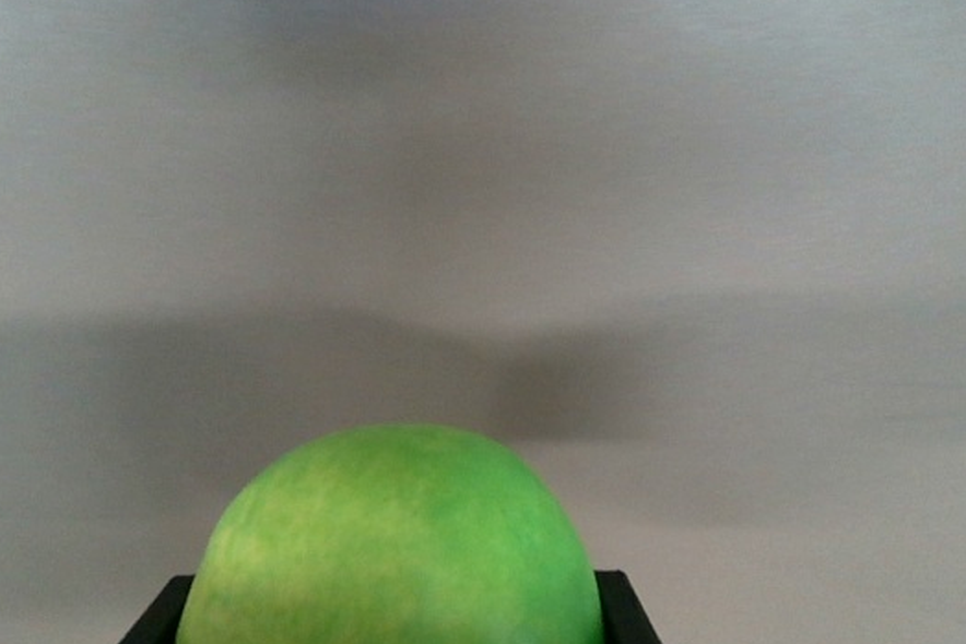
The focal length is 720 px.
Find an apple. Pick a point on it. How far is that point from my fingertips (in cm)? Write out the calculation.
Where the fingertips would meet: at (400, 591), depth ~ 16.4 cm
Apple: at (391, 609), depth ~ 10.9 cm
Forward = object depth - fingertip depth = 10.9 - 16.4 = -5.5 cm
Right of the fingertips ~ 0.2 cm
Down from the fingertips ~ -1.7 cm
Straight-line distance = sqrt(forward**2 + right**2 + down**2) = sqrt((-5.5)**2 + 0.2**2 + (-1.7)**2) = 5.8 cm
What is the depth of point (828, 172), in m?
0.173
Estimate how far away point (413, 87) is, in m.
0.177
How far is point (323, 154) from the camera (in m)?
0.187
